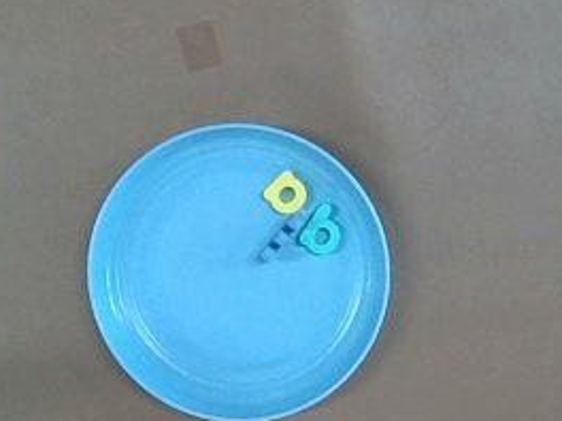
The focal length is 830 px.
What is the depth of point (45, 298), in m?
0.565
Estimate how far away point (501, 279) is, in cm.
56.5
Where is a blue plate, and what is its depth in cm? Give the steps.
Location: (237, 337)
Edges: (88, 273), (388, 273)
Apparent span = 388 - 88 = 300 px
Real span: about 19.7 cm
Distance from the camera = focal length * real span / apparent span = 830 * 19.7 / 300 = 54.5 cm
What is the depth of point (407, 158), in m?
0.555
